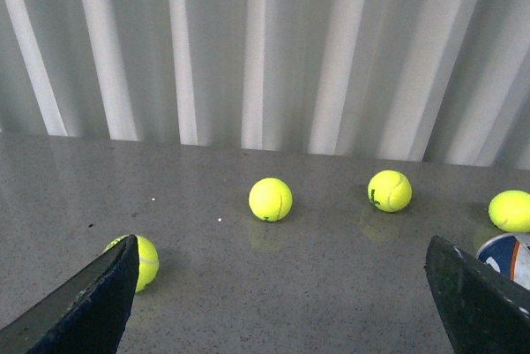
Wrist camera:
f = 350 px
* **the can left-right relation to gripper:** right
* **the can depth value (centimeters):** 35.4
